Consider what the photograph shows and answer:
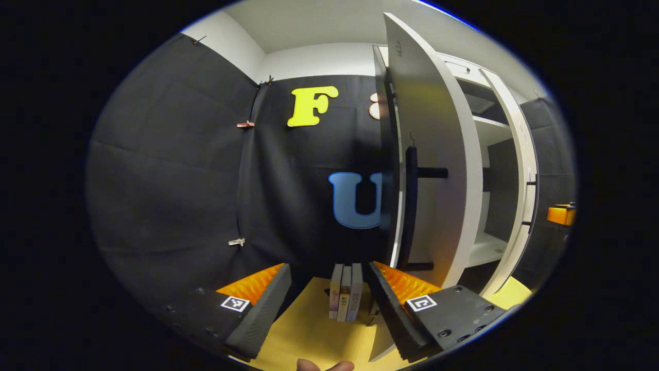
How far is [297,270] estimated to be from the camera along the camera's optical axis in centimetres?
85.7

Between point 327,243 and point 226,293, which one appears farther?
point 327,243

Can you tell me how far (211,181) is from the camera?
1.998 feet

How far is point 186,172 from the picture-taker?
468mm

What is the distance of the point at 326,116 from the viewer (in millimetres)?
851

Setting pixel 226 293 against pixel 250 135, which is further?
pixel 250 135

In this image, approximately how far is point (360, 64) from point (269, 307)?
1358 millimetres

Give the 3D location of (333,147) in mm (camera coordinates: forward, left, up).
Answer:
(844, -27, 245)

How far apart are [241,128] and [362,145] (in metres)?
0.67

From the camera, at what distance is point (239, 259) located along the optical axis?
29.42 inches

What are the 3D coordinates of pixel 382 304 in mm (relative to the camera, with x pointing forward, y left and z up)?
(80, -37, -89)

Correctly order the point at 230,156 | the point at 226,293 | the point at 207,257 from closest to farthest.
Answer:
the point at 226,293, the point at 207,257, the point at 230,156

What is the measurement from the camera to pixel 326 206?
0.84 metres

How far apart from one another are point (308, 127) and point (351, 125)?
0.24 metres

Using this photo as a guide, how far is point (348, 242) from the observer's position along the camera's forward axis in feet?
2.71

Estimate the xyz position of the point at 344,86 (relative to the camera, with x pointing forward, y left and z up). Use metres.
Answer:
(0.851, -0.103, 0.726)

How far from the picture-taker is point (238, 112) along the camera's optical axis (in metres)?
0.71

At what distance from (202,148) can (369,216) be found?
87.3 centimetres

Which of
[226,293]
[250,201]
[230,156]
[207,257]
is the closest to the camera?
[226,293]

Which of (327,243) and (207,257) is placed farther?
(327,243)

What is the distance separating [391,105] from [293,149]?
24.91 inches

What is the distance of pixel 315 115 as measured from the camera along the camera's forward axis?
33.61 inches

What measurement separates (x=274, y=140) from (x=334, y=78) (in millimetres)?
624
